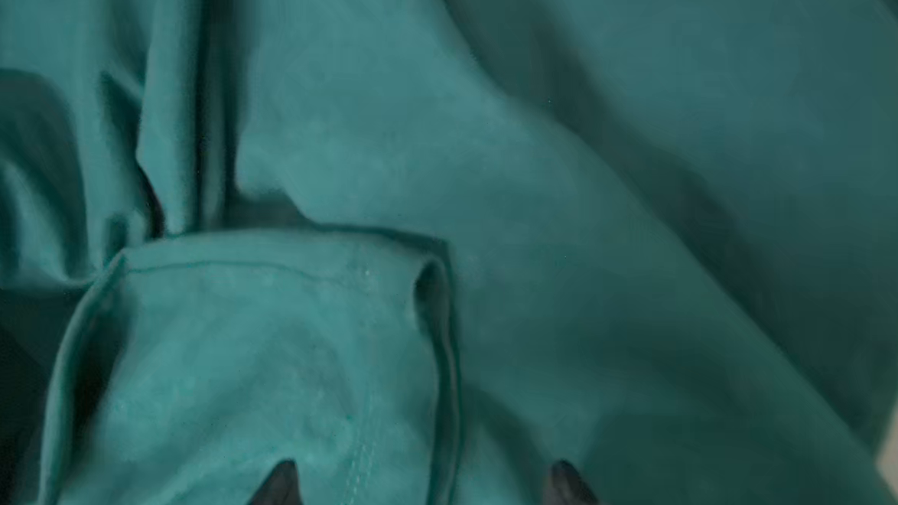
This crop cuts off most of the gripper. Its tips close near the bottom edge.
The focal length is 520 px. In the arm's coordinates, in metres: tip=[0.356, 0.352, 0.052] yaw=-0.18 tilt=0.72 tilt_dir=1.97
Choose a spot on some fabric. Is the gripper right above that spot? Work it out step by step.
Fabric: at (378, 118)
Where the gripper would land: (457, 464)
Gap right in the image ~ -0.017 m
Gap up in the image ~ 0.073 m
Image right, in the arm's axes = (cos(yaw), sin(yaw)) = (cos(-0.18), sin(-0.18)) = (0.984, -0.179)
Image up, in the arm's axes = (-sin(yaw), cos(yaw)) = (0.179, 0.984)
Move = gap right * image right + gap up * image up = -0.017 * (0.984, -0.179) + 0.073 * (0.179, 0.984) = (-0.004, 0.075) m
New position = tip + move = (0.356, 0.352) + (-0.004, 0.075) = (0.352, 0.427) m
Distance to move = sqrt((-0.004)**2 + 0.075**2) = 0.075 m
Lined up (within 0.02 m)? 0.075 >= 0.02, so no
